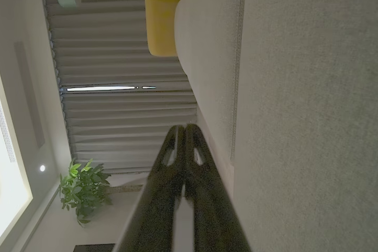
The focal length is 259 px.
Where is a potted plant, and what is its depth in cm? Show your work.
Pixel: (83, 188)
Edges: (61, 195), (106, 189)
Apparent size = √((106 - 61)² + (195 - 189)²) = 45 px
Real size ≈ 55.9 cm
Depth = focal length × real size / apparent size = 259 × 55.9 / 45 = 321.7 cm
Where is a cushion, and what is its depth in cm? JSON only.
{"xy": [370, 86], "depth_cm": 13.9}
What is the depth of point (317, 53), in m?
0.185
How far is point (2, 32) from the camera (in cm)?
288.4
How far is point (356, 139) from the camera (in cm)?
15.0
